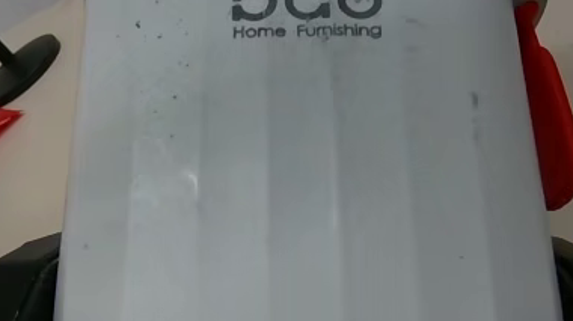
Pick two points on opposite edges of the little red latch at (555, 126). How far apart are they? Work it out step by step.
True size ≈ 3.0 cm
Edges: (535, 3), (568, 201)
Size in the image = √((568 − 535)² + (201 − 3)²) = 201 px
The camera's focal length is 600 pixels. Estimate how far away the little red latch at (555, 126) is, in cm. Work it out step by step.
Depth = focal length × true size ÷ size in the image = 600 × 3.0 ÷ 201 = 9.0 cm
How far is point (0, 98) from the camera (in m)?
0.553
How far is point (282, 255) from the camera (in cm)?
6.4
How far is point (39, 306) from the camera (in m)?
0.072
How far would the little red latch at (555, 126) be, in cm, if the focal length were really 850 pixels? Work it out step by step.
Depth = focal length × true size ÷ size in the image = 850 × 3.0 ÷ 201 = 12.7 cm
